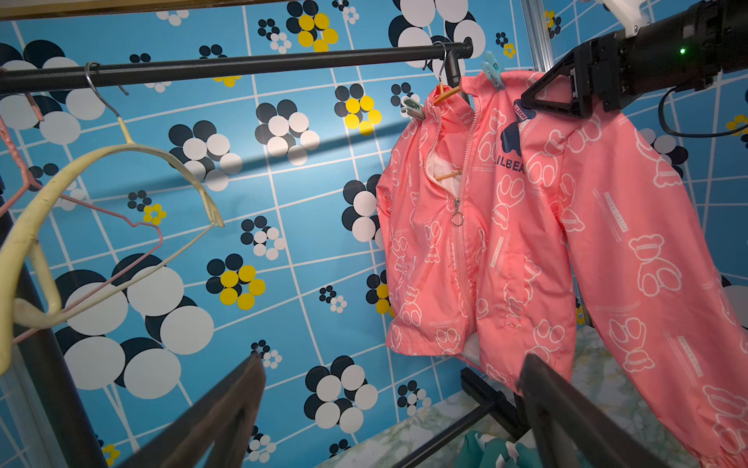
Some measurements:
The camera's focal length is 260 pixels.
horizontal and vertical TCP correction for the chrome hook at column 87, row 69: 30.2 centimeters left / 9.6 centimeters up
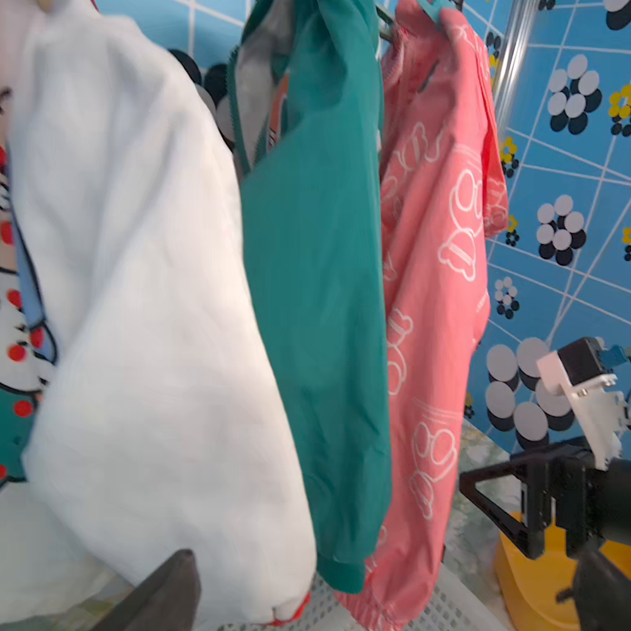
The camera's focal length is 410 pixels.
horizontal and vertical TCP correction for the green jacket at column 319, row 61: 3.0 centimeters left / 11.2 centimeters up
